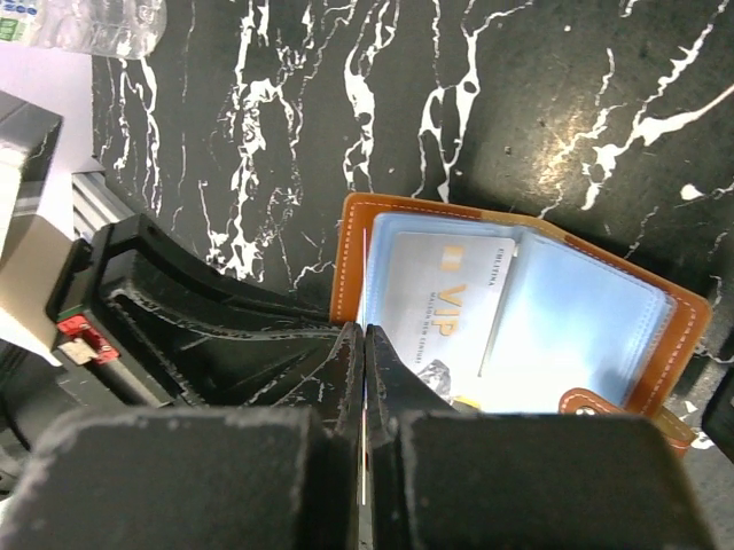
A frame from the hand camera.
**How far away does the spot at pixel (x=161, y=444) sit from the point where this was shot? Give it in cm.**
3.3 cm.

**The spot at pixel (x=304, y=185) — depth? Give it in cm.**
27.8 cm.

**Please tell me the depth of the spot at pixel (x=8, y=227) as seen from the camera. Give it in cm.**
11.7 cm.

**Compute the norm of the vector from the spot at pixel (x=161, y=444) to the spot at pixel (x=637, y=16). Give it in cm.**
19.4 cm.

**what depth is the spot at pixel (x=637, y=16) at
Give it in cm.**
15.5 cm.

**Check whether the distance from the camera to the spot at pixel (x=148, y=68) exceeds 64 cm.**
No.

